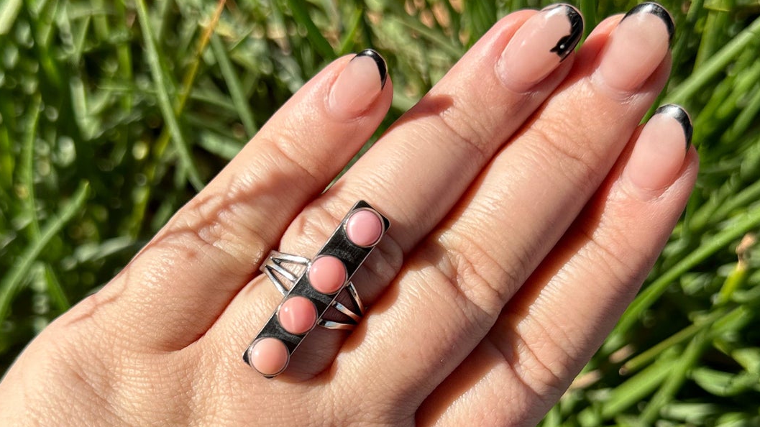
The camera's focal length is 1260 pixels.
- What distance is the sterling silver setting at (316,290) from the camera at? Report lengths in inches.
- 8.1 in.
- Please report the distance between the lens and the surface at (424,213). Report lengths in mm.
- 215 mm.
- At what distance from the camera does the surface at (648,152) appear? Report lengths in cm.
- 20.6 cm.
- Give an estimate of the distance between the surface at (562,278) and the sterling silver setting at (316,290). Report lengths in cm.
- 4.4 cm.
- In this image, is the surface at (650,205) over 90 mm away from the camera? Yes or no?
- Yes.
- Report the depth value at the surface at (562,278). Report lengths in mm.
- 217 mm.
